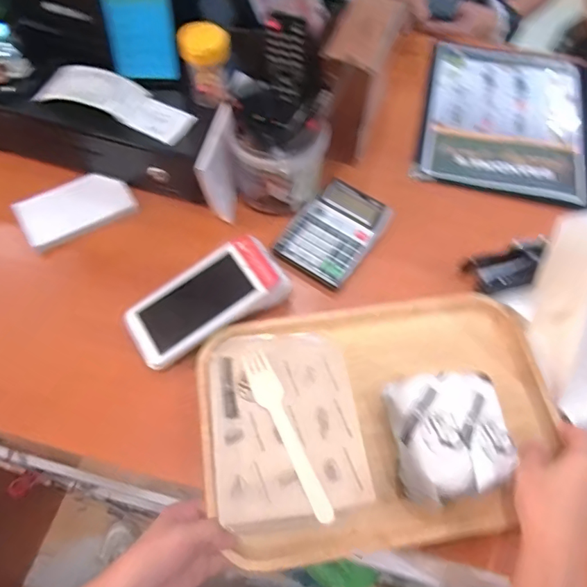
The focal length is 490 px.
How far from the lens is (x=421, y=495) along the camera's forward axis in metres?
0.426

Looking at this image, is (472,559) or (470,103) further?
(470,103)

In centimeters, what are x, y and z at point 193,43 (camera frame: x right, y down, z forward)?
(-10.9, -27.1, 52.7)

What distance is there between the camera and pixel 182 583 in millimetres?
414

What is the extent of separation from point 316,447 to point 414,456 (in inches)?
3.55

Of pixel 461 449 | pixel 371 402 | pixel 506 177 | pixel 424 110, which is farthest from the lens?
pixel 424 110

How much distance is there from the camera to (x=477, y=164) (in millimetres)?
671

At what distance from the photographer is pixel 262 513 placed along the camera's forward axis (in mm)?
391

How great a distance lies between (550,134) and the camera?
69.3 centimetres

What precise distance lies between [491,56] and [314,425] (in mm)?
686

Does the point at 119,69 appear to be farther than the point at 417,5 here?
No

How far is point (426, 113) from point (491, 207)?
0.177 meters

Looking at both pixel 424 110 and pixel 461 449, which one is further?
pixel 424 110

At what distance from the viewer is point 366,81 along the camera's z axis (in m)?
0.556

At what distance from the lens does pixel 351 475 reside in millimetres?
399

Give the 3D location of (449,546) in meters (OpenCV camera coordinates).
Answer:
(0.140, 0.227, 0.437)

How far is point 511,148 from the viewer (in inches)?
26.76

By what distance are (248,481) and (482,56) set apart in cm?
74.6

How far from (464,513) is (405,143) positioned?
485 mm

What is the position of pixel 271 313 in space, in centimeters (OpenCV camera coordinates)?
(-2.4, 2.3, 54.4)

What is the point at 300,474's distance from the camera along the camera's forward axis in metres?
0.402

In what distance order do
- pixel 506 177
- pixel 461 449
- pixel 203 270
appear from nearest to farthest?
1. pixel 461 449
2. pixel 203 270
3. pixel 506 177

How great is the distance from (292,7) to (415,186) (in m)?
0.292
